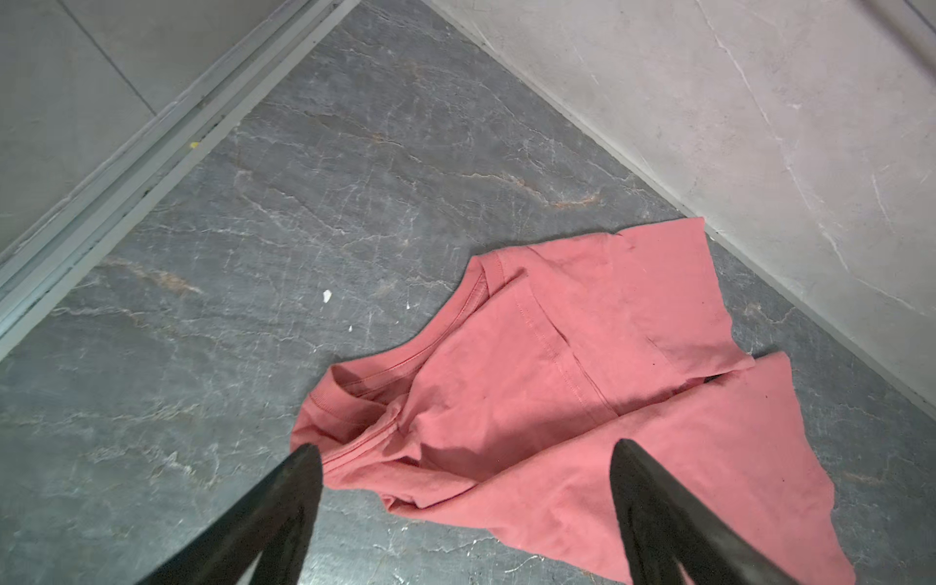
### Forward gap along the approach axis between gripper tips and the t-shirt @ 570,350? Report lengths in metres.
0.215m

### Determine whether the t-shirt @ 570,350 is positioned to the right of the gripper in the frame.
yep

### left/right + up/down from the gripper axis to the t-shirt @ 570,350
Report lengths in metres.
0.112m to the right and 0.131m down

